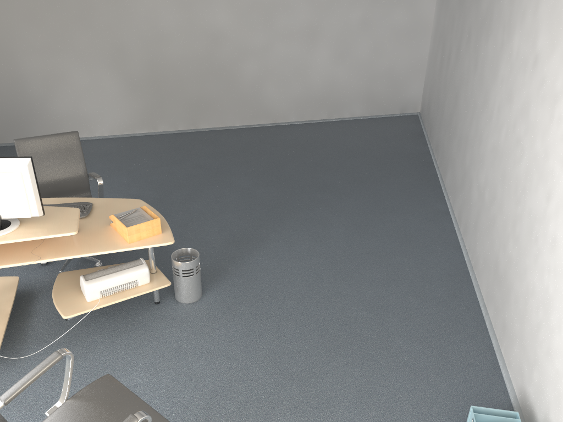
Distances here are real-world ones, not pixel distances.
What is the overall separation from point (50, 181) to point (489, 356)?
357cm

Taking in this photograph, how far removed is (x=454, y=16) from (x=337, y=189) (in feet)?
8.76

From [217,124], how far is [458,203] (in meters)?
4.06

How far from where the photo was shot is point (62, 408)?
2.17 metres

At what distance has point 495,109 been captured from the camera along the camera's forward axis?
3.91m

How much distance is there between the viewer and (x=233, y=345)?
3316 millimetres

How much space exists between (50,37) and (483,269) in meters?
5.94

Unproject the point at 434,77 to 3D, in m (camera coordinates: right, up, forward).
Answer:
(2.29, 2.00, 7.32)

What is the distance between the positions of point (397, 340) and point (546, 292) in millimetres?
1078

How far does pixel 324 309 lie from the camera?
12.1 feet

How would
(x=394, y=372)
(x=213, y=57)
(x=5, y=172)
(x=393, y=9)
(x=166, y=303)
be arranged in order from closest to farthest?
(x=5, y=172)
(x=394, y=372)
(x=166, y=303)
(x=213, y=57)
(x=393, y=9)

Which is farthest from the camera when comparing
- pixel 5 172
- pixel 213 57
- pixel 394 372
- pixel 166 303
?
pixel 213 57

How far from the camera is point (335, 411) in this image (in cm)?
284

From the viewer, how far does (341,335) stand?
11.2 feet

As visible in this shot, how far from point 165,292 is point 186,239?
0.82 m

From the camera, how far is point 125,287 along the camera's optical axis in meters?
3.37

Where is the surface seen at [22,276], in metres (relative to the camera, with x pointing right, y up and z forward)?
(-2.13, -0.53, 4.00)

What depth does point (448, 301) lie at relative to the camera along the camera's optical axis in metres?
3.79

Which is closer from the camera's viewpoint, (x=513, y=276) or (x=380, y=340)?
(x=513, y=276)

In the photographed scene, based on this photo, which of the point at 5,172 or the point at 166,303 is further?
the point at 166,303

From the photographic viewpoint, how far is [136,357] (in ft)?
10.5

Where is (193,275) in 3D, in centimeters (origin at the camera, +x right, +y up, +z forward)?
(-69, -50, 384)

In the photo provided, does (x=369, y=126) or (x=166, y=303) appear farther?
(x=369, y=126)
